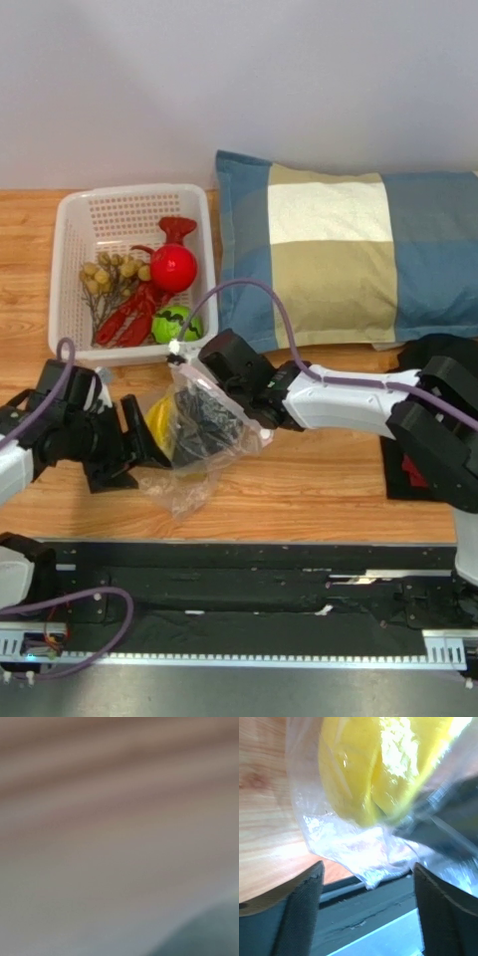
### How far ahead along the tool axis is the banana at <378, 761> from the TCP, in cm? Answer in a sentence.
Looking down the gripper's axis, the fingertips are behind the banana at <378, 761> by 2 centimetres.

